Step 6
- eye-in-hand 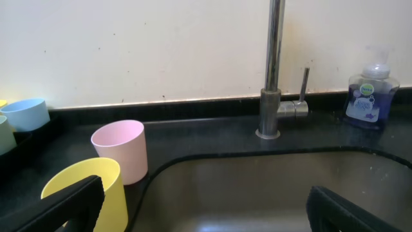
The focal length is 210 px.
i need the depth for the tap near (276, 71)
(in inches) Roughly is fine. 15 inches
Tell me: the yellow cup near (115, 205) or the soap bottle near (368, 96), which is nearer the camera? the yellow cup
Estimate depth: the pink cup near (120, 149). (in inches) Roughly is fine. 11 inches
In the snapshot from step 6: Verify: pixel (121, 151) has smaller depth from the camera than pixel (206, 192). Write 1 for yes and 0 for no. 1
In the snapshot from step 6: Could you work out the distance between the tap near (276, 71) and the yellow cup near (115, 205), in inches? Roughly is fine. 13 inches
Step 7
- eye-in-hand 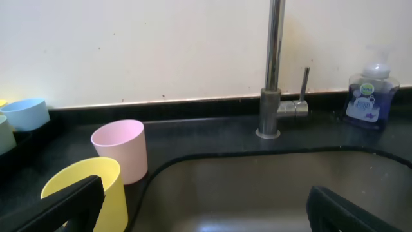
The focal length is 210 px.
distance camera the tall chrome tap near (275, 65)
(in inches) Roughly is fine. 14 inches
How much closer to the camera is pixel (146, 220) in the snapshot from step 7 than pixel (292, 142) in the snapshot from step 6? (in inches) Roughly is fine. 4 inches
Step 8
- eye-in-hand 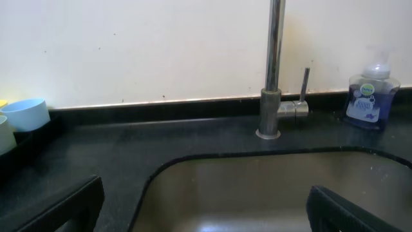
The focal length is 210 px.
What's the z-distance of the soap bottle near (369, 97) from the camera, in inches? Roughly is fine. 16 inches
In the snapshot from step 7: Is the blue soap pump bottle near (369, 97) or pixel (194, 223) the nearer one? pixel (194, 223)
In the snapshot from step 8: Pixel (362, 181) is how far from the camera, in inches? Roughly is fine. 14 inches
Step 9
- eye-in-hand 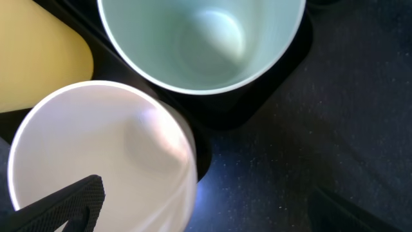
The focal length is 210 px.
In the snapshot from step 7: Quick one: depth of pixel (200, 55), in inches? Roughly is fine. 18 inches
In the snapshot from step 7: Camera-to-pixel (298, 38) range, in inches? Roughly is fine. 18 inches
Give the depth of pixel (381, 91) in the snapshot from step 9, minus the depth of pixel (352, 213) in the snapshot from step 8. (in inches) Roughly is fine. 3 inches
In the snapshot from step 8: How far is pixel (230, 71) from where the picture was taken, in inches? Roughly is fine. 19 inches
